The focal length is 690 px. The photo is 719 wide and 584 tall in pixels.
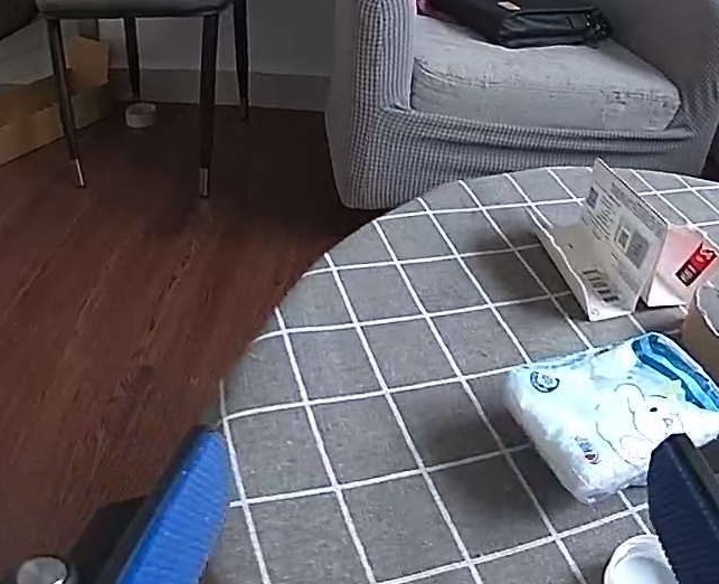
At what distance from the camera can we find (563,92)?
104.5 centimetres

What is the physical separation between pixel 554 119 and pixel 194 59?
104.9 centimetres

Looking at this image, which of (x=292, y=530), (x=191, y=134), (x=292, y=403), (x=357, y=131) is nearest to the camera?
(x=292, y=530)

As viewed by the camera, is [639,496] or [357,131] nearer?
[639,496]

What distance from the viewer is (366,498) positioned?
23.0 centimetres

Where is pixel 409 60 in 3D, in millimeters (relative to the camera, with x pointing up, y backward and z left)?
(353, -1012, -73)

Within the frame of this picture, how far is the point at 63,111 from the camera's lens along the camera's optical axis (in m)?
1.33

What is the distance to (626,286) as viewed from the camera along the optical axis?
1.055ft

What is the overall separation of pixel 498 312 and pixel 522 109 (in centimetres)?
82.5

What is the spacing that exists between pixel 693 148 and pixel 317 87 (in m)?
0.96

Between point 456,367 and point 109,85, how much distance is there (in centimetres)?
173.5

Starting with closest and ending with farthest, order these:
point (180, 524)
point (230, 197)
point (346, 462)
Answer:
point (180, 524) < point (346, 462) < point (230, 197)

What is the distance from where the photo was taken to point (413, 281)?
0.33 m

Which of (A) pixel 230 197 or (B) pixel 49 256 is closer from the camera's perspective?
(B) pixel 49 256

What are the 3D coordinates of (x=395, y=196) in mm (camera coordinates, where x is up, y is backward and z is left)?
(161, -1154, -60)

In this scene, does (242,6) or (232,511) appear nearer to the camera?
(232,511)

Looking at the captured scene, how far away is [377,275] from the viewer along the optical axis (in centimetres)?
33.1

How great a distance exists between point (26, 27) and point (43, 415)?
215.7 cm

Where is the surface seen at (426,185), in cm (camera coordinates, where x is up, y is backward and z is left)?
(17.8, -113.9, -11.1)

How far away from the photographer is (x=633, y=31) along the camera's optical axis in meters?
1.18

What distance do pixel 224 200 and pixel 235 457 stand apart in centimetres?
119.2

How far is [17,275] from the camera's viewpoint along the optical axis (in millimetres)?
1161

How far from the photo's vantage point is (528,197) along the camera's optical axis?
0.40 metres
